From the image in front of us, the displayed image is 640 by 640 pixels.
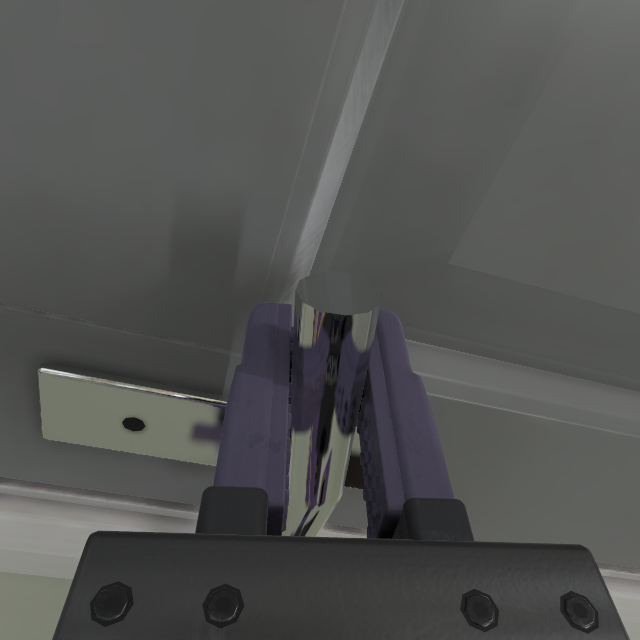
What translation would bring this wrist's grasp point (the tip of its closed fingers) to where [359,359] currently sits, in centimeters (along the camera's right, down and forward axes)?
(0.7, 0.5, -3.3)

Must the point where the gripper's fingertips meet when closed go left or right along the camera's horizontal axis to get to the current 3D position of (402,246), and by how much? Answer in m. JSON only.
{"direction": "right", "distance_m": 0.026}

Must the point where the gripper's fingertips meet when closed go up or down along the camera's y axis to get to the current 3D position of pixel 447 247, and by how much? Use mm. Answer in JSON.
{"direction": "up", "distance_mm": 25}

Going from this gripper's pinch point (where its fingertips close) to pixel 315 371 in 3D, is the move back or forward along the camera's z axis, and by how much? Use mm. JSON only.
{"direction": "back", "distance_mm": 32}

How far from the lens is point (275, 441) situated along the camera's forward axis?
91mm

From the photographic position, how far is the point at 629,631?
12.23 inches

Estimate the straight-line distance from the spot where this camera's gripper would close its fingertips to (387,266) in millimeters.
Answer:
45

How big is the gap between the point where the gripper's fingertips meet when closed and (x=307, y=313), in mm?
38

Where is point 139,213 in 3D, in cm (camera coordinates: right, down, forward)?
(-5.2, -3.1, 14.3)

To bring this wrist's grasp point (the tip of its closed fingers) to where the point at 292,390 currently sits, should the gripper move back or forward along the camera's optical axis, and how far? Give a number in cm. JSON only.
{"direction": "back", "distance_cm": 2.3}

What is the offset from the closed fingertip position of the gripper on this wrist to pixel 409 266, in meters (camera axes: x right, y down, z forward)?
(0.028, -0.020, 0.033)

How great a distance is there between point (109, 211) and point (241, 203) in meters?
0.038

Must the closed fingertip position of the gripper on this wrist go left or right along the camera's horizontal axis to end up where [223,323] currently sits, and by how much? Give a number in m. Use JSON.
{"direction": "left", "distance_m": 0.034}

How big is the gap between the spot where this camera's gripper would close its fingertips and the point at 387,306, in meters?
0.054

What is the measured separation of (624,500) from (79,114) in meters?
0.278

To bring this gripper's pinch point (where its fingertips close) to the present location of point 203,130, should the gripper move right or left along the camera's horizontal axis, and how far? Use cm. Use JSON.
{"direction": "left", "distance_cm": 3.1}

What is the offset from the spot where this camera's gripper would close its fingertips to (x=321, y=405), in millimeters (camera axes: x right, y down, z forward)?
(0, 15, -28)

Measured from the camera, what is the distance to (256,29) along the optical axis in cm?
11.4

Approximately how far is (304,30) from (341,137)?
29 mm

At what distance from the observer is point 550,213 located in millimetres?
149
